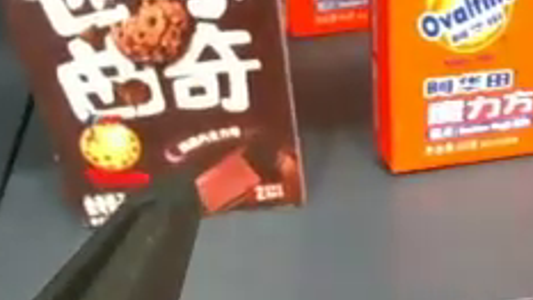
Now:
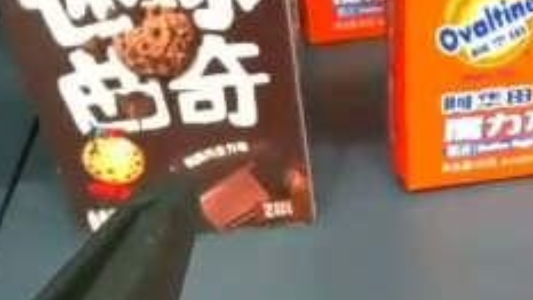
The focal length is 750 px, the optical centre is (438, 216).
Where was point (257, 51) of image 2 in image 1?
[249, 38]
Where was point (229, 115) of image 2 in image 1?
[222, 101]
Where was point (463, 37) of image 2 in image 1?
[443, 24]
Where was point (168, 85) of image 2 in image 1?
[163, 72]
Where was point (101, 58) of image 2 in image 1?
[99, 47]
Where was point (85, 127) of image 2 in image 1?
[83, 114]
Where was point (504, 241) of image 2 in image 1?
[486, 218]
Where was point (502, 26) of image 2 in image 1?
[480, 13]
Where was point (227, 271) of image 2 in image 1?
[222, 251]
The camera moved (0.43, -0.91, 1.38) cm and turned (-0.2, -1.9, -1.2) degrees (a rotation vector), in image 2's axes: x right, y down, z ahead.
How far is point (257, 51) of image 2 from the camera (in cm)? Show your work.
In image 1: (249, 38)
Lens distortion: small
Corrected for the turn = (249, 38) rotated by (0.2, 1.9, 1.2) degrees = (279, 33)
Shift in x = 279 - 257 = 22 px
Pixels from centre = 279 - 438 = -159 px
Depth = (focal length * move right - pixels from centre * move ahead) / shift = (750 * 0.43 - (-159) * 1.38) / 22 = (322.5 - (-219.42)) / 22 = 541.92 / 22 = 24.6 cm
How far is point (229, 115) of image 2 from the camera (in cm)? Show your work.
In image 1: (222, 101)
Lens distortion: small
Corrected for the turn = (222, 101) rotated by (0.2, 1.9, 1.2) degrees = (251, 95)
Shift in x = 251 - 229 = 22 px
Pixels from centre = 251 - 438 = -187 px
Depth = (focal length * move right - pixels from centre * move ahead) / shift = (750 * 0.43 - (-187) * 1.38) / 22 = (322.5 - (-258.06)) / 22 = 580.56 / 22 = 26.4 cm
